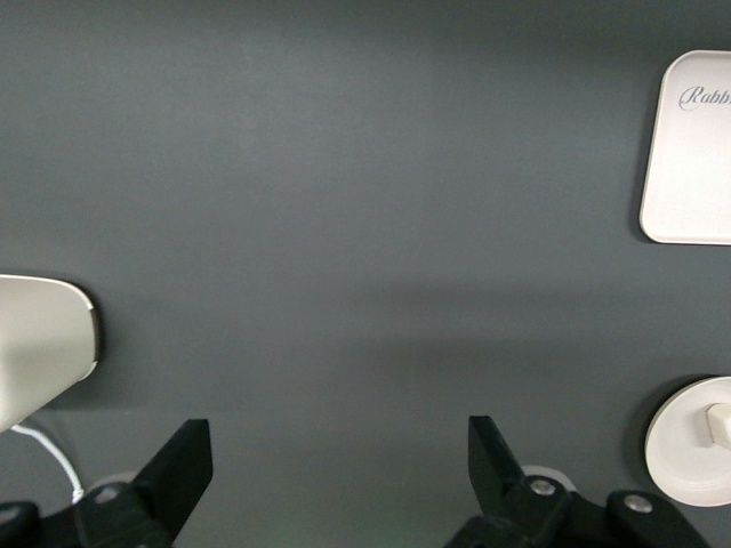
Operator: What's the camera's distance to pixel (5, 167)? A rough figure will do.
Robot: 52 cm
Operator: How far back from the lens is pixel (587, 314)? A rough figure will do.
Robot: 58 cm
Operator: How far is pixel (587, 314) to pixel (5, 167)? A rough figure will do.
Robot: 74 cm
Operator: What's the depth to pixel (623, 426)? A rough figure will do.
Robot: 62 cm
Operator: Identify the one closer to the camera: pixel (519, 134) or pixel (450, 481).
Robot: pixel (519, 134)
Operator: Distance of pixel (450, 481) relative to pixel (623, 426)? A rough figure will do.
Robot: 26 cm
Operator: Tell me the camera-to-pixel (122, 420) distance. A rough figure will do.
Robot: 60 cm
